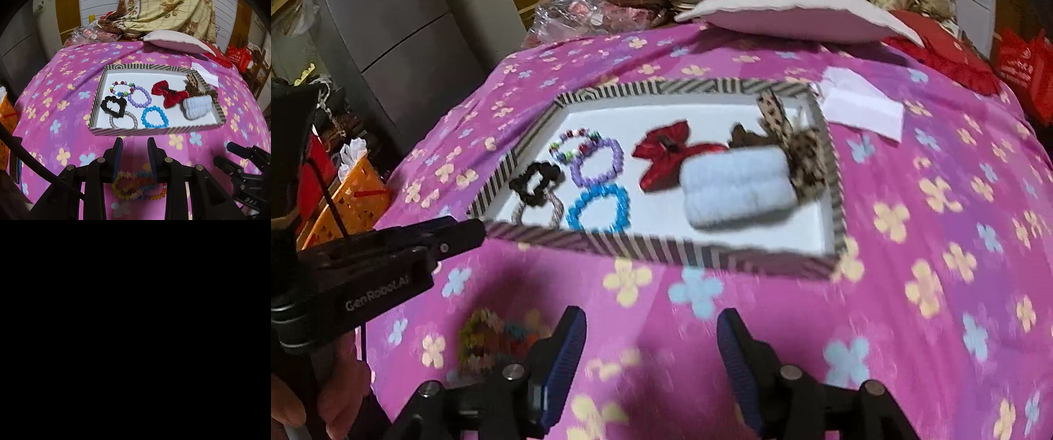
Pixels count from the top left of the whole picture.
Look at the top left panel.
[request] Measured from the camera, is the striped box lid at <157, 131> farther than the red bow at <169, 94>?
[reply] Nope
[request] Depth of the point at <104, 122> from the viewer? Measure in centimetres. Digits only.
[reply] 22.7
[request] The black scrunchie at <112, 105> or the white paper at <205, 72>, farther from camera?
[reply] white paper
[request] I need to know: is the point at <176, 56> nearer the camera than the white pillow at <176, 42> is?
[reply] Nope
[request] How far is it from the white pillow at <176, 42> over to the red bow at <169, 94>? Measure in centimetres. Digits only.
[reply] 34.2
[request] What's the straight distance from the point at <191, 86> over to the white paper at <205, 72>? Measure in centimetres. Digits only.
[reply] 16.8
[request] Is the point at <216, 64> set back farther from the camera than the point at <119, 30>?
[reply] Nope
